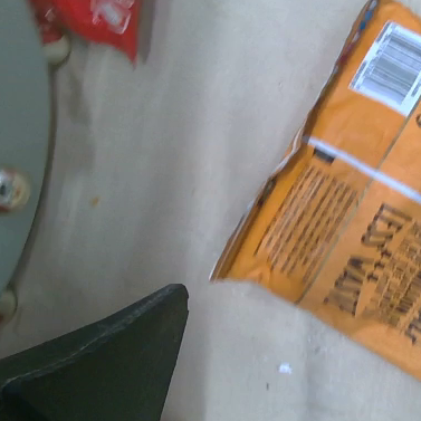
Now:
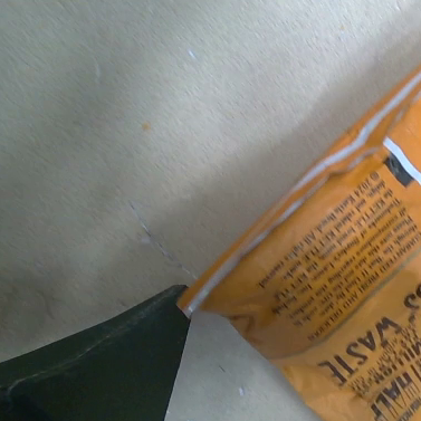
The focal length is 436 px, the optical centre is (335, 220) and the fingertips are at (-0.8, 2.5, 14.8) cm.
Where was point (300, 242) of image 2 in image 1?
[270, 223]
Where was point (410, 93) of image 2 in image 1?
[318, 102]
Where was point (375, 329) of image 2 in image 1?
[351, 266]
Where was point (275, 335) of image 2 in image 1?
[282, 286]
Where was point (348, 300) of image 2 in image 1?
[319, 251]
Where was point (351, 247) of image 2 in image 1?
[302, 217]
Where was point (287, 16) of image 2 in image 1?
[243, 95]
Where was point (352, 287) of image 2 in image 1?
[318, 241]
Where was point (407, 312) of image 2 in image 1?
[371, 249]
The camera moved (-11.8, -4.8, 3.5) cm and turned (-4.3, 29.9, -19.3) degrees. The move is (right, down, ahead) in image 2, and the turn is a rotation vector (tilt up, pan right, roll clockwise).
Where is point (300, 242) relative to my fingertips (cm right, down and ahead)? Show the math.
In image 1: (270, 223)
Lens distortion: small
With the camera's turn undone = (270, 223) rotated by (4.3, -29.9, 19.3) degrees = (4, 114)
Shift in x = 4 − 300 = -296 px
Pixels from centre = 4 − 335 = -331 px
Depth = (focal length × move right − pixels from centre × move ahead) / shift = (436 × (-11.8) − (-331) × 3.5) / (-296) = (-5144.8 − (-1158.5)) / (-296) = -3986.3 / (-296) = 13.5 cm
Right of the camera = (x − centre x) × depth / focal length = (300 − 335) × 13.5 / 436 = -1.1 cm
Down from the camera = (y − centre y) × depth / focal length = (242 − 220) × 13.5 / 436 = 0.7 cm
Offset = (right, down, depth) − fingertips = (-1.1, 0.7, 13.5) − (-0.8, 2.5, 14.8) = (-0.3, -1.8, -1.3) cm
Is that point where the fingertips would close? no
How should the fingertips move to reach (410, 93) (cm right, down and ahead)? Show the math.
In image 1: (318, 102)
Lens distortion: small
With the camera's turn undone = (318, 102) rotated by (4.3, -29.9, 19.3) degrees = (121, 4)
Shift in x = 121 − 410 = -289 px
Pixels from centre = 121 − 335 = -214 px
Depth = (focal length × move right − pixels from centre × move ahead) / shift = (436 × (-11.8) − (-214) × 3.5) / (-289) = (-5144.8 − (-749)) / (-289) = -4395.8 / (-289) = 15.2 cm
Right of the camera = (x − centre x) × depth / focal length = (410 − 335) × 15.2 / 436 = 2.6 cm
Down from the camera = (y − centre y) × depth / focal length = (93 − 220) × 15.2 / 436 = -4.4 cm
Offset = (right, down, depth) − fingertips = (2.6, -4.4, 15.2) − (-0.8, 2.5, 14.8) = (3.4, -6.9, 0.4) cm
Is that point where the fingertips would close? no
